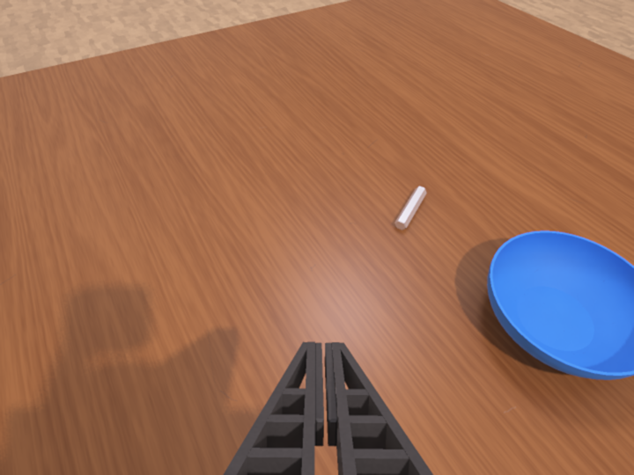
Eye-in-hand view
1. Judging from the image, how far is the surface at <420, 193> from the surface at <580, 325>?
13.8 centimetres
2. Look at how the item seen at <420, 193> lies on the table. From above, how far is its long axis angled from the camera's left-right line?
60 deg
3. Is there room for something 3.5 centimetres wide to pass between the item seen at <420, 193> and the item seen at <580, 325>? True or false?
true
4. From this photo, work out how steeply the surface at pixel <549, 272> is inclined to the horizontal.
30 deg
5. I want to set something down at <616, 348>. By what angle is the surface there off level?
32 deg
